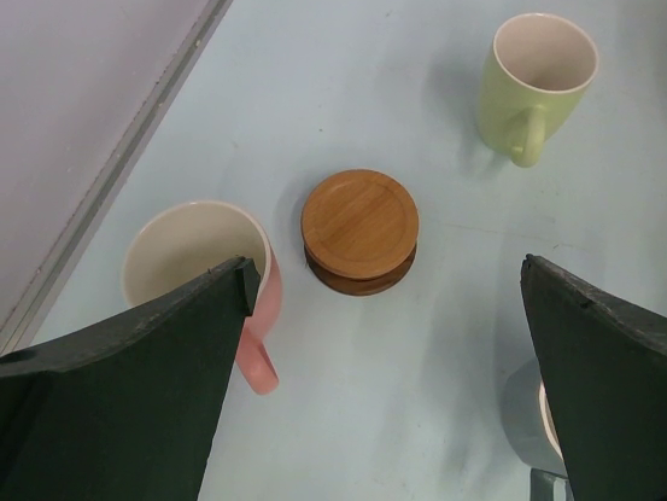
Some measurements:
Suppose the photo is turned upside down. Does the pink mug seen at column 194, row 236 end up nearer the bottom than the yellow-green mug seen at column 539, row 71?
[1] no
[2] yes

1

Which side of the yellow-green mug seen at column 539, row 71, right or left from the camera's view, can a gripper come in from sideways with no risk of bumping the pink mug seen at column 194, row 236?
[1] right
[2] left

1

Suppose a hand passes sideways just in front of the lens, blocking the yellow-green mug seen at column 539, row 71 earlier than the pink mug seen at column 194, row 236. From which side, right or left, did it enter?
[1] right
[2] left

1

